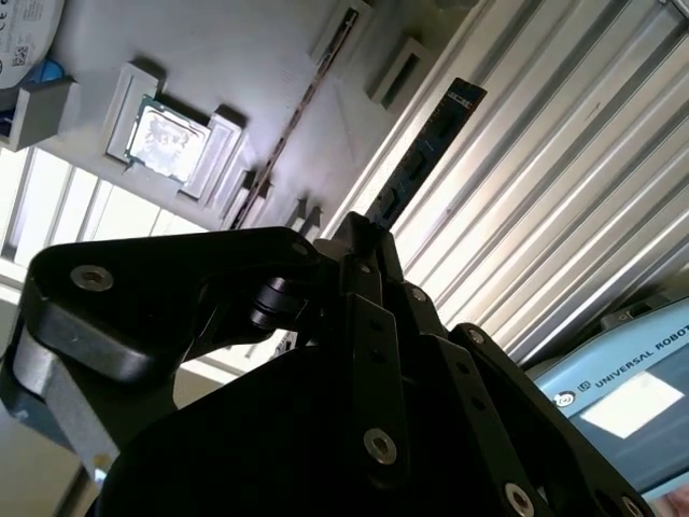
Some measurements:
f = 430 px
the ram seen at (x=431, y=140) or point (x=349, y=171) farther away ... point (x=349, y=171)
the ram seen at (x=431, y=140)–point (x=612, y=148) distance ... 0.190 m
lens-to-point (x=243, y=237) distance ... 0.103 m
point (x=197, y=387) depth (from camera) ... 0.350 m
